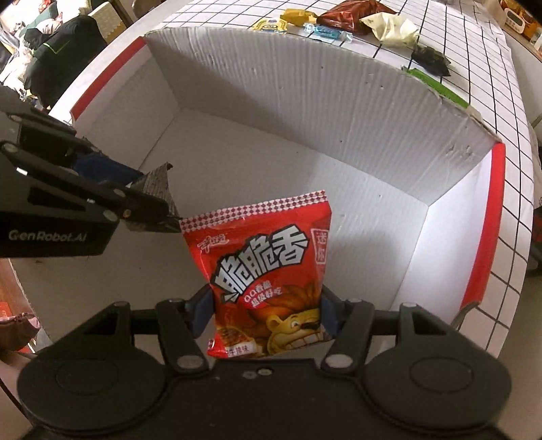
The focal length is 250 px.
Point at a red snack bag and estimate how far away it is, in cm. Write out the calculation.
Location: (260, 256)
Edge pixels: (253, 204), (280, 352)
Apparent size = √((280 − 253)² + (352 − 204)²) = 150 px
Physical size ≈ 8.3 cm
Distance = focal length × physical size ÷ apparent size = 250 × 8.3 ÷ 150 = 13.8 cm
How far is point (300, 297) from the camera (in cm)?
12.7
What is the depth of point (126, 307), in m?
0.080
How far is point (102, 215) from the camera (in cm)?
8.3
